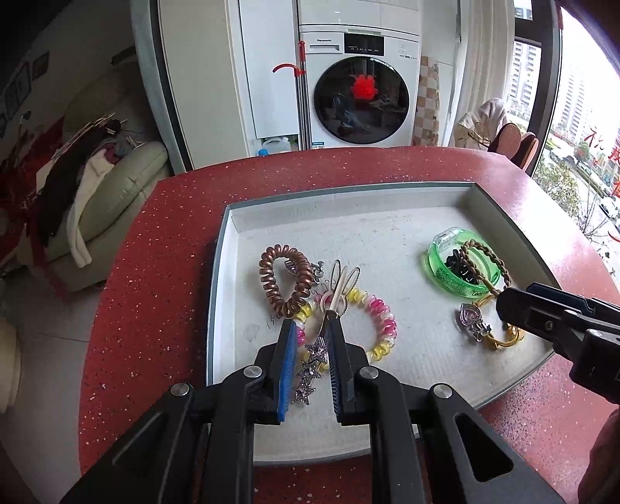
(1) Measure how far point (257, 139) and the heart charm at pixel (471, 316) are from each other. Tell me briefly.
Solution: Approximately 128.8 centimetres.
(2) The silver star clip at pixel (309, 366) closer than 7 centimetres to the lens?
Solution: no
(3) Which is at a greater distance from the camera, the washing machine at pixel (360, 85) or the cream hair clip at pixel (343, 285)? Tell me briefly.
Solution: My answer is the washing machine.
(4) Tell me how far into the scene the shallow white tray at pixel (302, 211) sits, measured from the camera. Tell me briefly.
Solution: That's 23.4 centimetres.
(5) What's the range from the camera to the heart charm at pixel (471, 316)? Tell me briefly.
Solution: Depth: 15.5 centimetres.
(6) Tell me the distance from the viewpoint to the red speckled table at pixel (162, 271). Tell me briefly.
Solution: I'd say 21.7 centimetres.
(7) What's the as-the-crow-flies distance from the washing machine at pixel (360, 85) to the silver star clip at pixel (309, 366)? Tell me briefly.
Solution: I get 123.1 centimetres.
